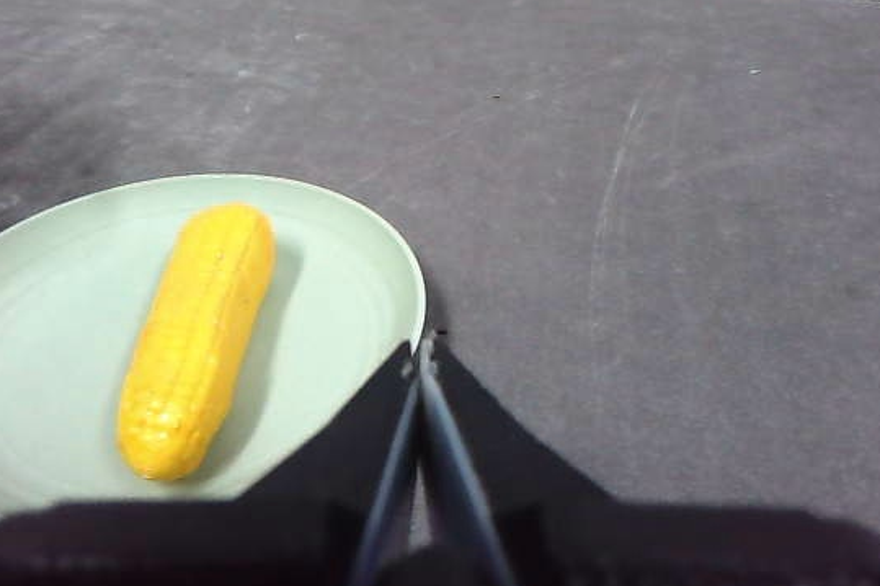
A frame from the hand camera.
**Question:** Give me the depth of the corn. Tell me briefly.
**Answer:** In camera coordinates, the corn has a depth of 9.5 inches.

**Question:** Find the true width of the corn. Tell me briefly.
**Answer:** The span of the corn from edge to edge is 1.4 inches.

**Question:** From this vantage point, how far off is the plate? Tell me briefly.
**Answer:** Seen from the camera, the plate lies at a depth of 11.7 inches.

